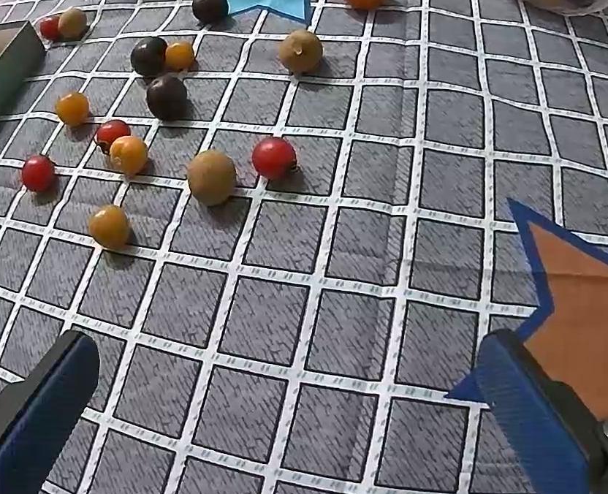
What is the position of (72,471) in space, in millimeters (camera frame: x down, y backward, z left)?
(106, -169, 104)

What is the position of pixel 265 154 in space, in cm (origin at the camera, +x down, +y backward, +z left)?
(-4.5, -21.8, 1.9)

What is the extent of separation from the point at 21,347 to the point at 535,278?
25.9 cm

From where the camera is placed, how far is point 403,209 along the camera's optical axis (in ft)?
0.704

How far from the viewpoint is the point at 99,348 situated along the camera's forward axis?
19.8 cm

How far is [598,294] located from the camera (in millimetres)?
184

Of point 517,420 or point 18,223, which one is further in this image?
point 18,223

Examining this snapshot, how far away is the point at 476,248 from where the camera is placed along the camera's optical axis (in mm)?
203

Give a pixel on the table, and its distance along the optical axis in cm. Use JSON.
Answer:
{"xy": [297, 366], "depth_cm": 18.7}

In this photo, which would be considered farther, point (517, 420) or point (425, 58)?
point (425, 58)

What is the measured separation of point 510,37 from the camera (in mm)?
267

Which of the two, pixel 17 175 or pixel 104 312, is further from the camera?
pixel 17 175

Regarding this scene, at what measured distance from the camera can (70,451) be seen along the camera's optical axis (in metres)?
0.173

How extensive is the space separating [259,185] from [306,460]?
0.136 meters

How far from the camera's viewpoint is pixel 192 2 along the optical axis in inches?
12.43

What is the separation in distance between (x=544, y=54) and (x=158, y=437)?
1.057 feet

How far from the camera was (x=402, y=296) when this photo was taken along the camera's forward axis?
0.637 ft

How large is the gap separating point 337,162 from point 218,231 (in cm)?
7.1
